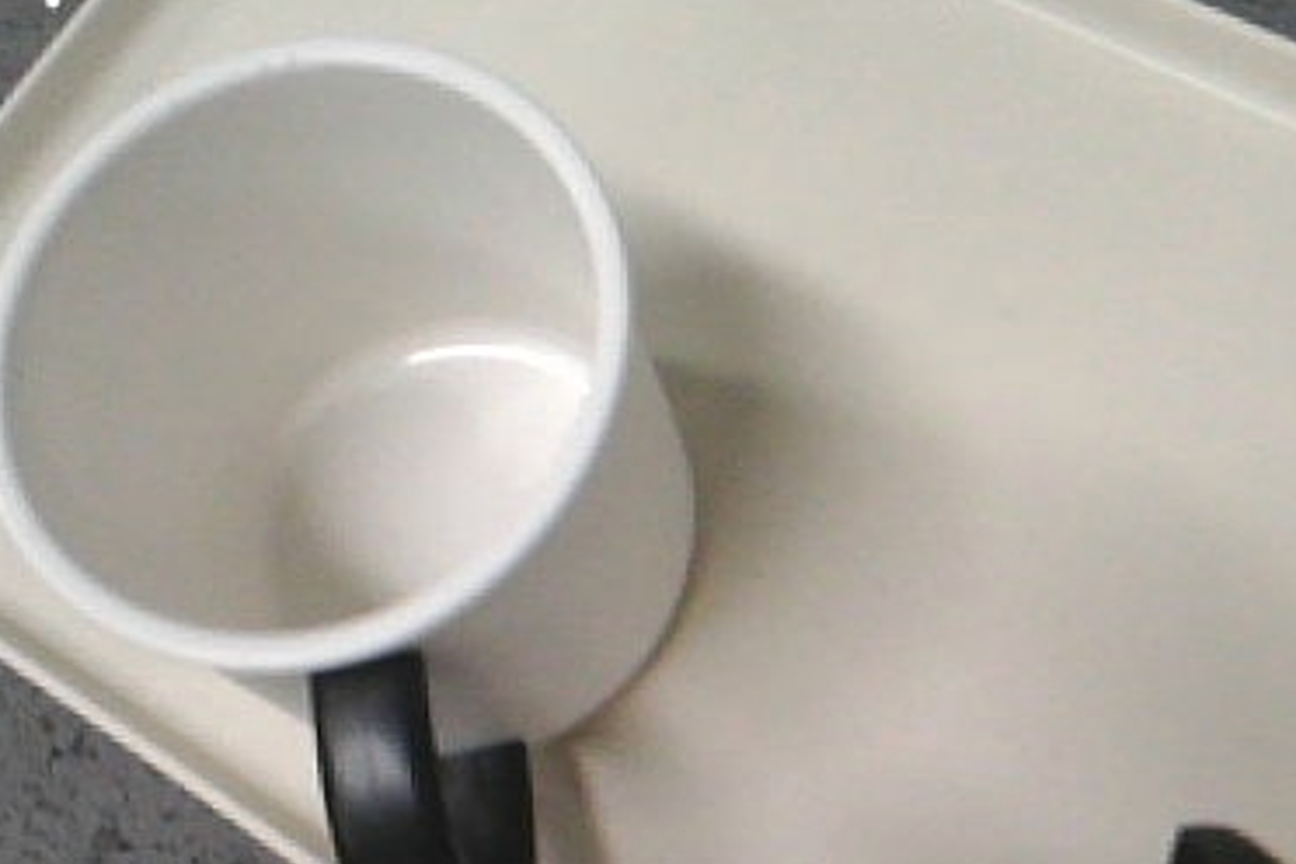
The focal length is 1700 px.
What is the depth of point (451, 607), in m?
0.215
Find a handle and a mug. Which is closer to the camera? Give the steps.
Handle: pixel (430, 827), depth ~ 22.4 cm
Mug: pixel (322, 409), depth ~ 30.3 cm
Comparison: 22.4 < 30.3
Closer to the camera: handle
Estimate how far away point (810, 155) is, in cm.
33.4
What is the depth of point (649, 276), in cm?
33.0
